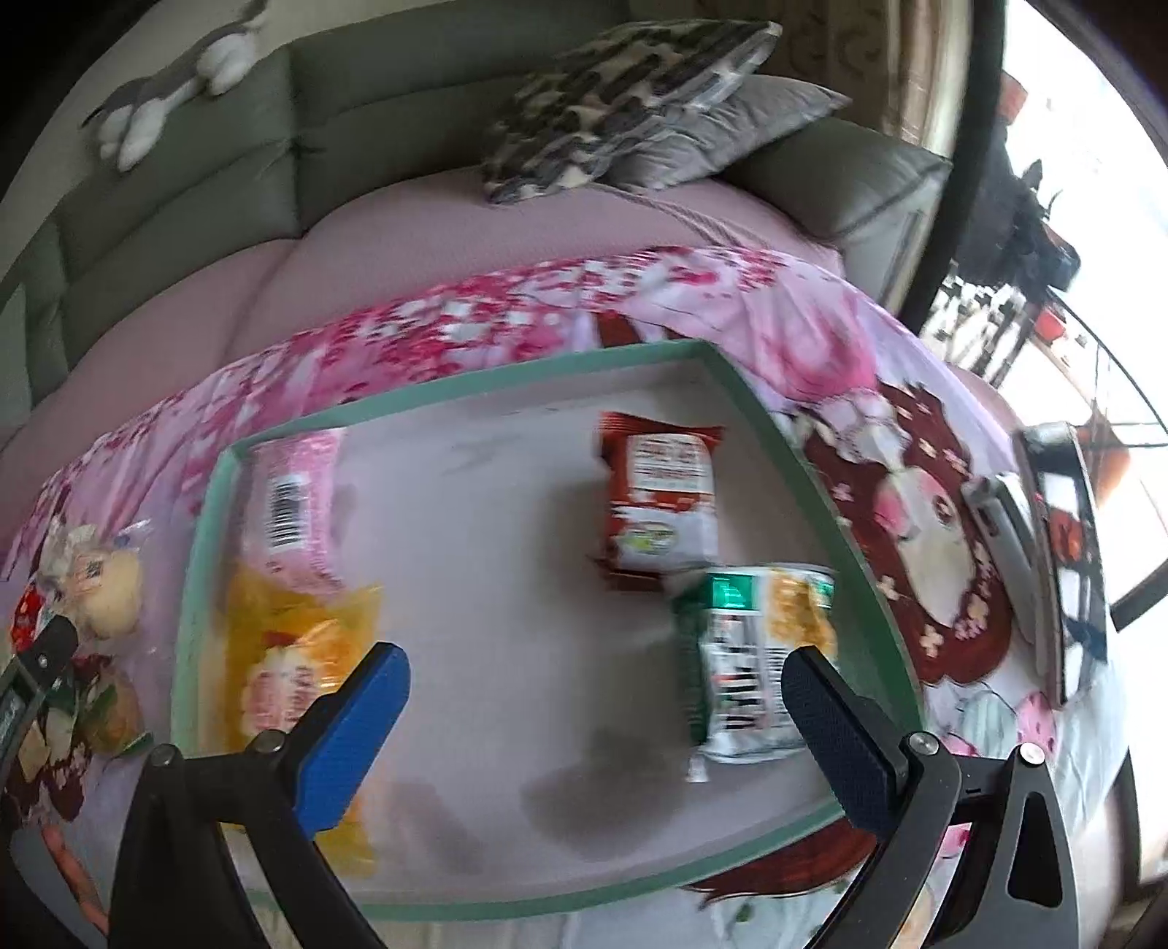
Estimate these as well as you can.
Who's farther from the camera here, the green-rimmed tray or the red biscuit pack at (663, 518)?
the red biscuit pack

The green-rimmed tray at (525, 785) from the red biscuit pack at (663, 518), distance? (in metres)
~0.112 meters

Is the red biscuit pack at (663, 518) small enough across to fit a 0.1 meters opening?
yes

